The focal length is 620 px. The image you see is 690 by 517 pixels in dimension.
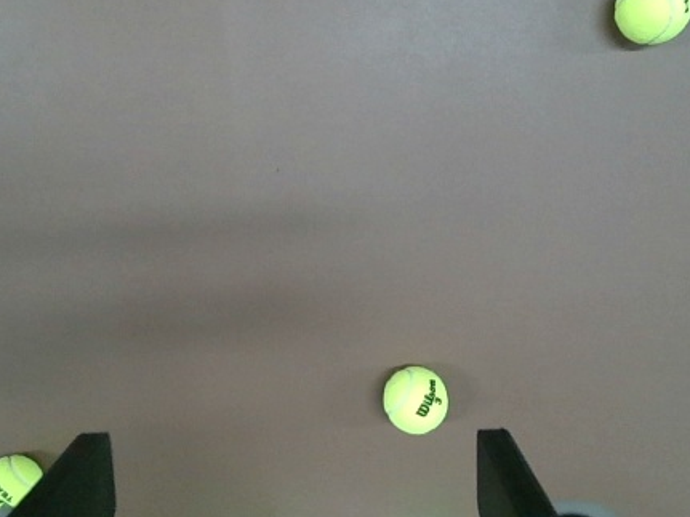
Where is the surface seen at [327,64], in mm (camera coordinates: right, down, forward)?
(-18, -197, 617)

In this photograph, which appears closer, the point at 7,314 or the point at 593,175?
the point at 593,175

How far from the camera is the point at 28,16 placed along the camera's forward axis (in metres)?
0.607

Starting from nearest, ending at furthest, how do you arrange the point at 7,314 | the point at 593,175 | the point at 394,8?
the point at 394,8
the point at 593,175
the point at 7,314

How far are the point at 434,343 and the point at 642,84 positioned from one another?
34.5cm

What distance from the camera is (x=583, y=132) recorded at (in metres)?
0.631

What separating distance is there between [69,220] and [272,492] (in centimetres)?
38.6

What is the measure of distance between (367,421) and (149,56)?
460 mm

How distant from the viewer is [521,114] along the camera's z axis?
62.7 centimetres

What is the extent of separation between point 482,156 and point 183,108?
31.4cm

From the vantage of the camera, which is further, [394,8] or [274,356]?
[274,356]

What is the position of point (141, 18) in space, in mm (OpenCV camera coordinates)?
(-206, -243, 607)

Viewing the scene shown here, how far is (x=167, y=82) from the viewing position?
623 mm

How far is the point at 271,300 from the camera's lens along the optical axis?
68.0cm

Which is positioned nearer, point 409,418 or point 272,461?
point 409,418

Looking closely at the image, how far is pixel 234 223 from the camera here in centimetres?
65.9

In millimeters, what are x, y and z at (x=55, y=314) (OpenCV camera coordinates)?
(-322, 62, 687)

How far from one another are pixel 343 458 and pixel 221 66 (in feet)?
1.492

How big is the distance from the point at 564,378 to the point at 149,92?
544 millimetres

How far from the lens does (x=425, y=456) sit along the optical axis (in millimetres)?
724

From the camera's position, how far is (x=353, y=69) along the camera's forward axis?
2.027 feet

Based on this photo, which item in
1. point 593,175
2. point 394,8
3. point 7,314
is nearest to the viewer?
point 394,8

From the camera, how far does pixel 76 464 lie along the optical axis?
0.138 meters
